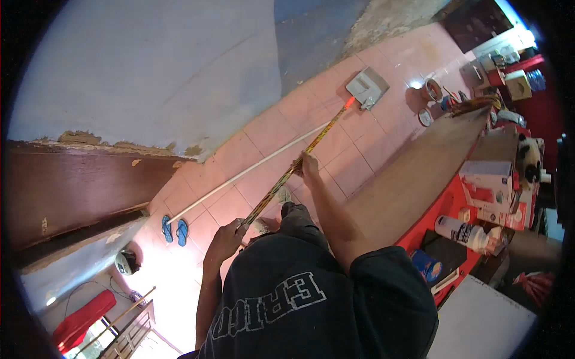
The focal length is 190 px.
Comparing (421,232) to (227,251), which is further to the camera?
(421,232)

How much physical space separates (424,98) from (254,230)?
194.4 centimetres

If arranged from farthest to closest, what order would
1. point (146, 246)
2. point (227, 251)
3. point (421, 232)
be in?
1. point (146, 246)
2. point (421, 232)
3. point (227, 251)

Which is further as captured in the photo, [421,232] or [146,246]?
[146,246]

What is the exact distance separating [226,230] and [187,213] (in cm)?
107.2

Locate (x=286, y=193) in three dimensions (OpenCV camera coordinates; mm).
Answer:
(-2, 84, 1290)

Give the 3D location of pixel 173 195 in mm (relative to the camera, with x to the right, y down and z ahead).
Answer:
(-902, 110, 1273)

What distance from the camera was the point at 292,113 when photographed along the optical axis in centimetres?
126.1

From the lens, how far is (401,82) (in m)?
1.274

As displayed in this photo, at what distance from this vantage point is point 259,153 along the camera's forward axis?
1283mm

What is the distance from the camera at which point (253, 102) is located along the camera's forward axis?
3.406ft

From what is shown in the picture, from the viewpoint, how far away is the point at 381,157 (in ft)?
4.366

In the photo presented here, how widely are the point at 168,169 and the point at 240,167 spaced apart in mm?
556

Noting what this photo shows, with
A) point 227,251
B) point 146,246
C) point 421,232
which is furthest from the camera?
point 146,246

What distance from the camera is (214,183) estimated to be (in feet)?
4.273

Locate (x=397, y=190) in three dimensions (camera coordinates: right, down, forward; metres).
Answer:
(0.626, 0.049, 0.910)

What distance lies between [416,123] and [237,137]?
1.547 meters

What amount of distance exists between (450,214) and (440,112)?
1449 millimetres

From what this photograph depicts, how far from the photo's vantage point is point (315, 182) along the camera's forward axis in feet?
1.785

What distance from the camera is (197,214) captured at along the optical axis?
1.302m

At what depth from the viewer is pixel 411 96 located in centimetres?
125.7

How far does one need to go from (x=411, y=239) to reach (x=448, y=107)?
1.572 meters
